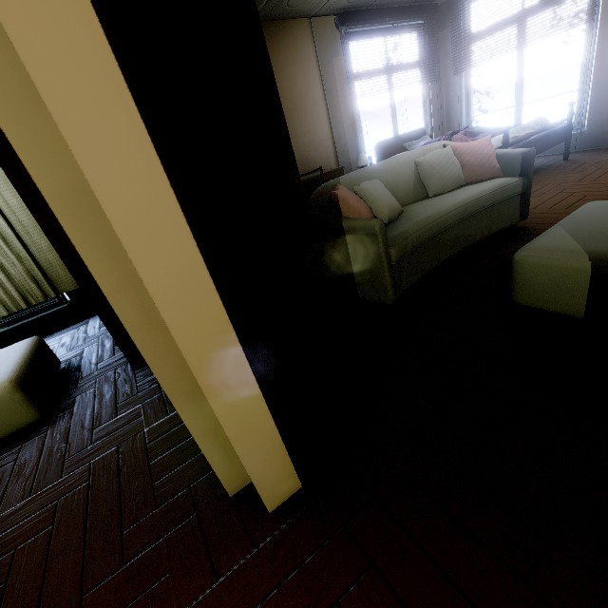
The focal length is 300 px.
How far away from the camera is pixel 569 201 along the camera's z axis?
10.1 ft

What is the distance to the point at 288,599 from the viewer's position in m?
0.91

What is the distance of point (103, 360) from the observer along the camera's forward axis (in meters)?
2.72

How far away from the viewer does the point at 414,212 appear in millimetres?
2480

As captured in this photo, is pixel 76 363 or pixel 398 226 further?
pixel 76 363

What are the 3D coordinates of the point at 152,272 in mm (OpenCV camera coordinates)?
(-362, -76, 726)

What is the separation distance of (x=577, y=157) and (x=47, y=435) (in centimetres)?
701

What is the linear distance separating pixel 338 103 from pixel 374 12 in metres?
1.31

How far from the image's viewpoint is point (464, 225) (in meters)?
2.52

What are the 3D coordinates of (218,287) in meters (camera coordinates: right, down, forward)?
(-0.30, -0.06, 1.05)

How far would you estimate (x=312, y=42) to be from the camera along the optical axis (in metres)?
4.54

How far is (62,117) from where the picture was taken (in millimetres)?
578

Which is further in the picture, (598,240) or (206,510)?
(598,240)

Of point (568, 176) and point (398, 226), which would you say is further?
point (568, 176)

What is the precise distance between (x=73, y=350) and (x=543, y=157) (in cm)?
736

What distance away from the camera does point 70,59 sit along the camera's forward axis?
1.85 ft

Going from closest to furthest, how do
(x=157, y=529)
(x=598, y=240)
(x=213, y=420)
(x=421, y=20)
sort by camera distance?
(x=213, y=420) → (x=157, y=529) → (x=598, y=240) → (x=421, y=20)

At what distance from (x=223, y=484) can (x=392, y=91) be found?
21.7 feet

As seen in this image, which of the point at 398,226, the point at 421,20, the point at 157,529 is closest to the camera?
the point at 157,529

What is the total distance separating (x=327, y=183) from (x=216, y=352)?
193 centimetres

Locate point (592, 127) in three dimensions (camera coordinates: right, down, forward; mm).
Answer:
(4398, -2688, 4637)

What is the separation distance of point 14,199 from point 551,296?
15.6ft

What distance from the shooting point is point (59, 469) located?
5.43 ft
